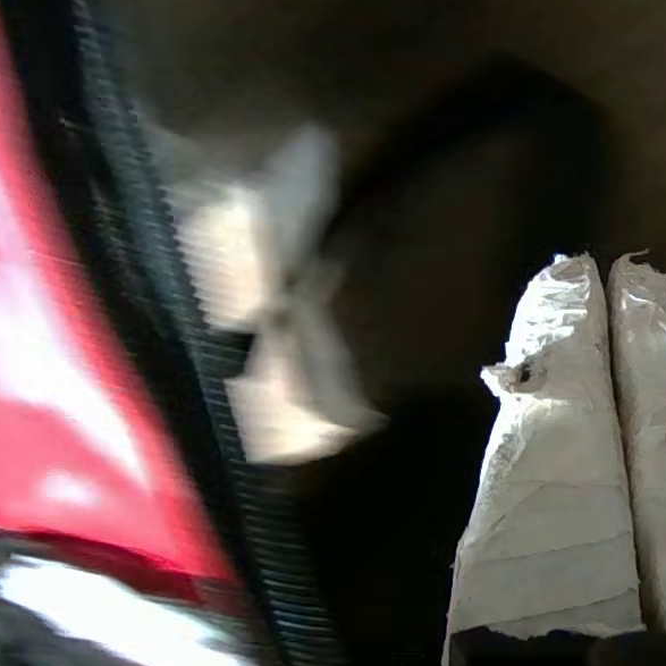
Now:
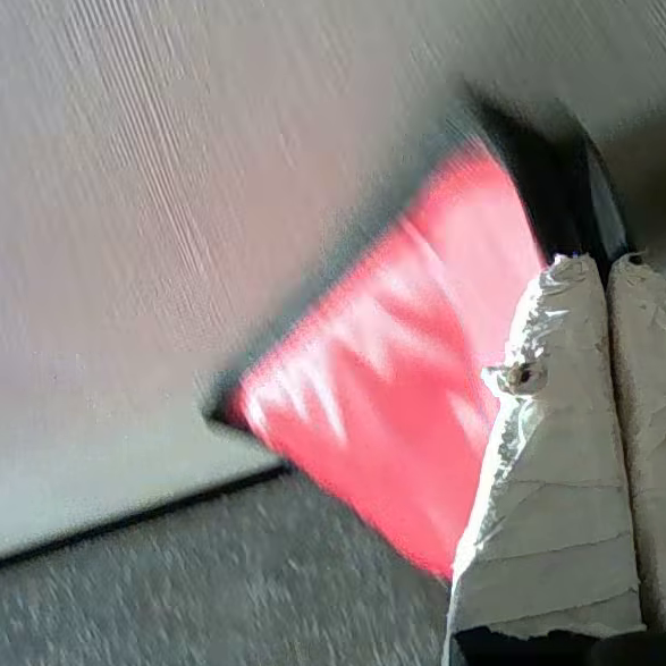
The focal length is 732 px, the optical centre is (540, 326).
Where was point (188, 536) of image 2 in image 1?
out of view
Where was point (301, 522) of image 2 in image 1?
out of view
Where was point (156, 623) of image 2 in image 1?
out of view
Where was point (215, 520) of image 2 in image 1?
out of view
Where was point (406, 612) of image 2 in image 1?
out of view
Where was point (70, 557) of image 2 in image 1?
out of view
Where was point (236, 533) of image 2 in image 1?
out of view
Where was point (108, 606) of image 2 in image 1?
out of view
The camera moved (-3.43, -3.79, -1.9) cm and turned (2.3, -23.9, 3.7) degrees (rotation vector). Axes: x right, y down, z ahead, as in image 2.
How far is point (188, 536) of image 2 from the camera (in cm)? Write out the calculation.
Same point in image 1: out of view, so can't triangulate
Estimated depth ≈ 72.3 cm
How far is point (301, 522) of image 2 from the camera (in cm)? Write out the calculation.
Same point in image 1: out of view, so can't triangulate
Estimated depth ≈ 76.5 cm
